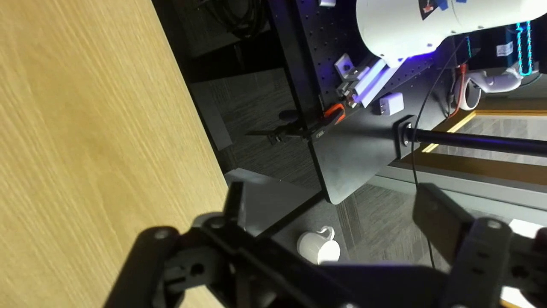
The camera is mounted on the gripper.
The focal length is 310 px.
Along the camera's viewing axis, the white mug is 76.2 cm out.
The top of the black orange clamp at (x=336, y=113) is 3.7 cm above the table.
